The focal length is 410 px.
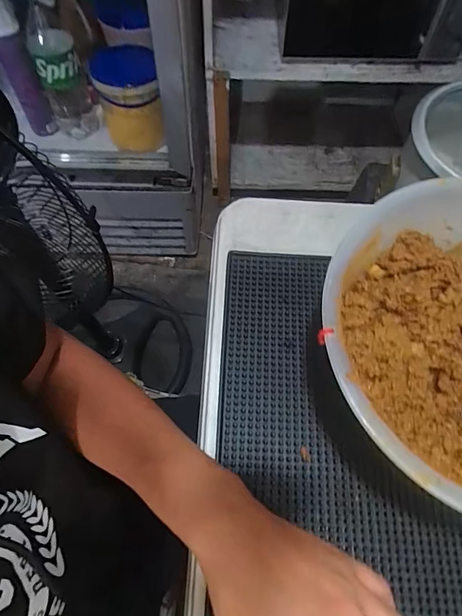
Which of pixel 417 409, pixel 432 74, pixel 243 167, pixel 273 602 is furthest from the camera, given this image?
pixel 243 167

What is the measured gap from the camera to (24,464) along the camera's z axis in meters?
0.29

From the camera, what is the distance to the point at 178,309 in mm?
1176

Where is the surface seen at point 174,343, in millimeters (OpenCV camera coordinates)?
(-154, 99, 1110)

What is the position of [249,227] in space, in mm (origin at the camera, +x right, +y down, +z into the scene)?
(20, -83, 427)

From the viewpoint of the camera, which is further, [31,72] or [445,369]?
[31,72]

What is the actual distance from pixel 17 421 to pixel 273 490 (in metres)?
0.19

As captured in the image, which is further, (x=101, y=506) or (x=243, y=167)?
(x=243, y=167)

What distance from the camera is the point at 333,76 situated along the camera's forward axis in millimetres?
1037

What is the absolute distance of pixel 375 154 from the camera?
1.39 m

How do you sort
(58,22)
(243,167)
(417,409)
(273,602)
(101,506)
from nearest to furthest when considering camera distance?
(273,602) → (417,409) → (101,506) → (58,22) → (243,167)

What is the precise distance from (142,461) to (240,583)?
0.11 meters

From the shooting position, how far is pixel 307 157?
1406 mm

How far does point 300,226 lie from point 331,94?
4.299 feet

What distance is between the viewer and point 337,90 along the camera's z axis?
1474mm

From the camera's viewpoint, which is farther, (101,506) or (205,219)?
(205,219)

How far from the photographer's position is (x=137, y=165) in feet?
3.28

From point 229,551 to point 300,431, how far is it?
0.11 m

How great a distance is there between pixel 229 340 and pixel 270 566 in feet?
0.61

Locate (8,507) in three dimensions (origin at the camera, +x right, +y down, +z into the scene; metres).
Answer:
(-0.148, 0.133, 0.270)

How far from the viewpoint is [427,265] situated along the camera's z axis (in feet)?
1.06

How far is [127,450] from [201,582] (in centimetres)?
10.8

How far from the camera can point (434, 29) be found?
86.4 cm
